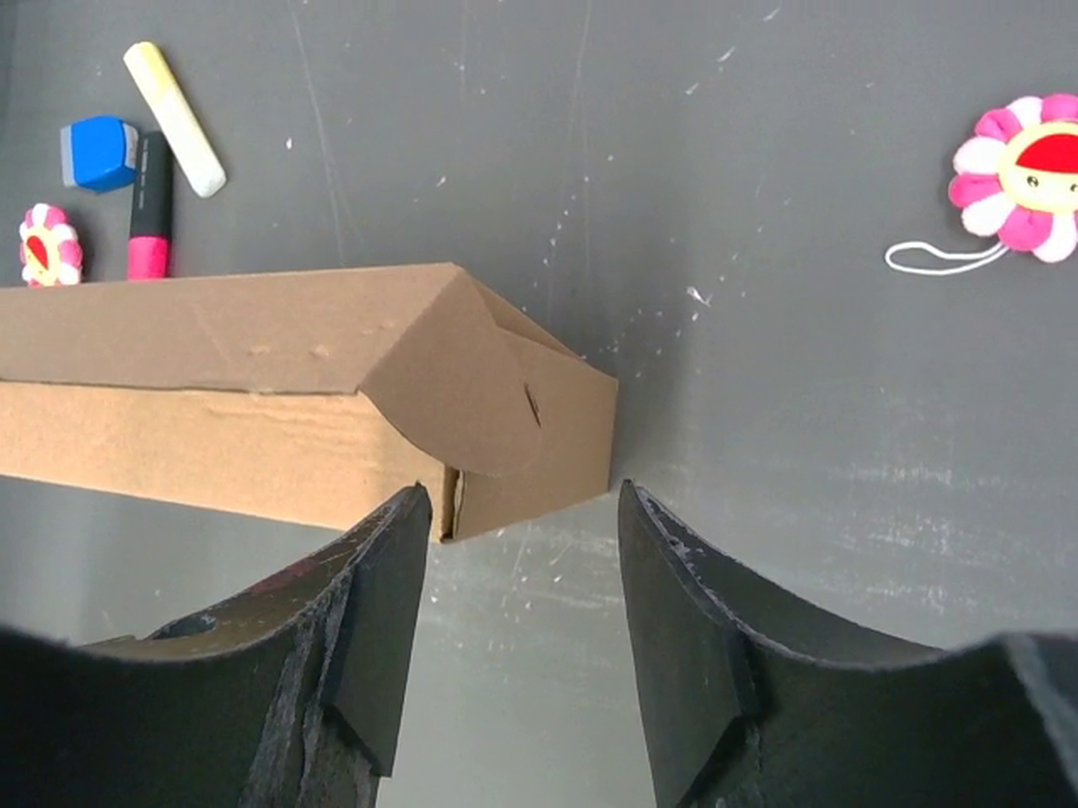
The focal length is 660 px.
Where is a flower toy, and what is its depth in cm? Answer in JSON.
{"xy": [1016, 184], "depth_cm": 27.2}
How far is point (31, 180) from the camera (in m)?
0.48
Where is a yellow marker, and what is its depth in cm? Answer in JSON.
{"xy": [144, 59], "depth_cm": 42.9}
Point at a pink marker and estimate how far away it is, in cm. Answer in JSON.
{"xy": [152, 201], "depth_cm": 42.8}
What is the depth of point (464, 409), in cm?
16.8
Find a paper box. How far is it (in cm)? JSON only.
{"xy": [401, 349], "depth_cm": 15.0}
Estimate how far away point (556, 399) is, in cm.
25.1
